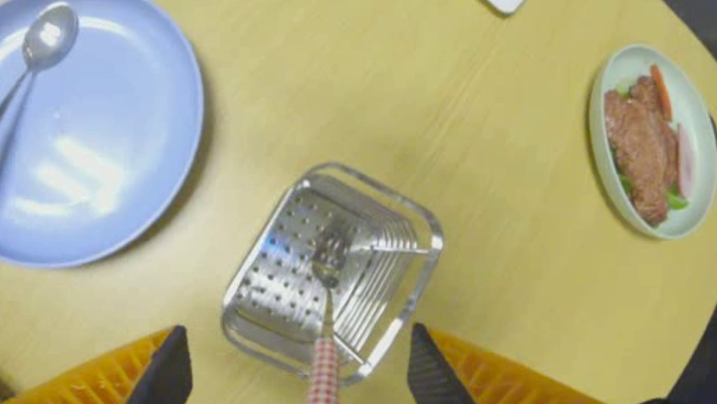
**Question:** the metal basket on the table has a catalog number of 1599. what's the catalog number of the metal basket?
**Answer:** the metal basket's catalog number is 1599.

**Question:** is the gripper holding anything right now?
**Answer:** it doesn't look like it's gripping anything, the fingers are apart on either side of the utensil's handle.

**Question:** Could you estimate how far the spot at column 301, row 151 is from the camera? (Unit: cm)
**Answer:** 31.0

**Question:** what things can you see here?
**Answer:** blue plate, spoon, metal basket, utensil with a checkered handle, oval dish of food, table, orange gripper fingers

**Question:** Tell me how far into the scene the round yellow table near column 319, row 43 sits, measured from the camera. (Unit: cm)
**Answer:** 31.7

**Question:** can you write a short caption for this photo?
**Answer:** a robot gripper hovers over a table set with a metal basket, a blue plate and a dish of food.

**Question:** What distance is the spot at column 689, row 191 from the camera at? (Unit: cm)
**Answer:** 37.8

